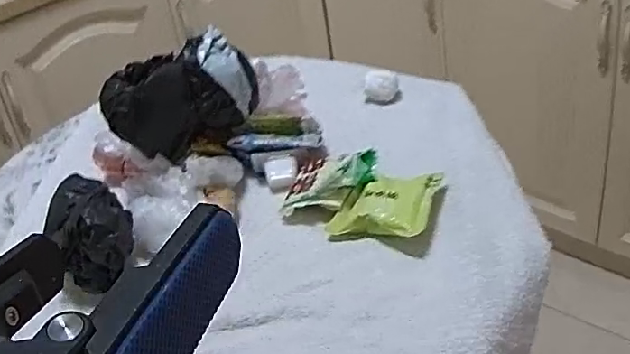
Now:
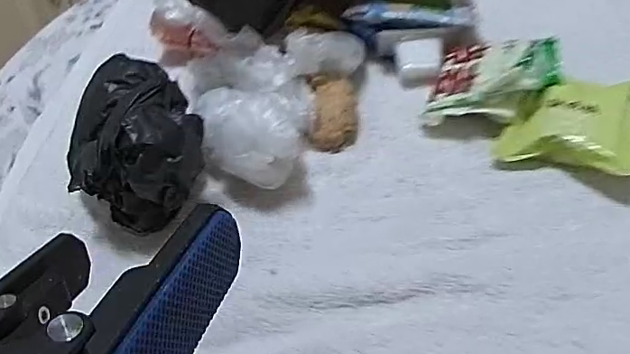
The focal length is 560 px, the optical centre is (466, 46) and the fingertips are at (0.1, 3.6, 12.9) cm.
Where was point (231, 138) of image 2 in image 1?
[151, 225]
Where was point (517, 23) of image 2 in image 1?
[356, 141]
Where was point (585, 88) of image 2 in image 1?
[392, 181]
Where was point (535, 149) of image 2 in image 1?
[354, 225]
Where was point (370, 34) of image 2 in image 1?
[247, 157]
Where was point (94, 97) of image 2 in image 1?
[59, 202]
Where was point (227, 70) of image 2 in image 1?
[148, 185]
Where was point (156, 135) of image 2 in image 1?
[102, 219]
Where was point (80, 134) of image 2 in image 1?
[51, 226]
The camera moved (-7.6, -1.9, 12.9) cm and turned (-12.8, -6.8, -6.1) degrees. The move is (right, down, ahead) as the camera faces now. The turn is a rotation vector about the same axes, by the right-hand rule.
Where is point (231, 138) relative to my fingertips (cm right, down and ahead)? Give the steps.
In image 1: (151, 225)
Lens distortion: too large to triangulate
Depth ≈ 24.9 cm
Right of the camera ≈ -11.2 cm
Down from the camera ≈ 4.4 cm
From the fingertips = (right, down, depth) - fingertips = (-11.2, 4.4, 24.9) - (0.1, 3.6, 12.9) = (-11.3, 0.8, 12.0) cm
Is that point where the fingertips would close? no
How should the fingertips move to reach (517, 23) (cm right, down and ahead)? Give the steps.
In image 1: (356, 141)
Lens distortion: small
Corrected for the turn = (356, 141) rotated by (12.8, 6.8, 6.1) degrees = (422, 6)
Parallax in x = 422 - 517 = -95 px
Pixels from centre = 422 - 466 = -44 px
Depth = (focal length * move right - pixels from centre * move ahead) / parallax = (560 * (-7.6) - (-44) * 12.9) / (-95) = (-4256 - (-567.6)) / (-95) = -3688.4 / (-95) = 38.8 cm
Right of the camera = (x - centre x) * depth / focal length = (517 - 466) * 38.8 / 560 = 3.5 cm
Down from the camera = (y - centre y) * depth / focal length = (23 - 46) * 38.8 / 560 = -1.6 cm
From the fingertips = (right, down, depth) - fingertips = (3.5, -1.6, 38.8) - (0.1, 3.6, 12.9) = (3.4, -5.2, 25.9) cm
Is that point where the fingertips would close? no
